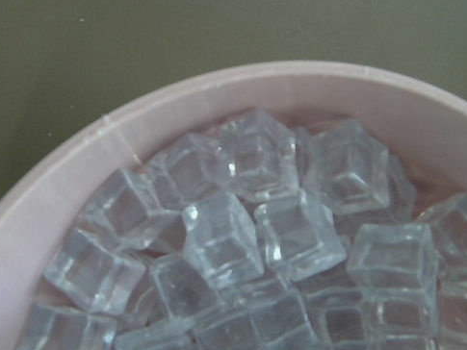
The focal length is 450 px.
the ice depth estimate: 15.1 centimeters.
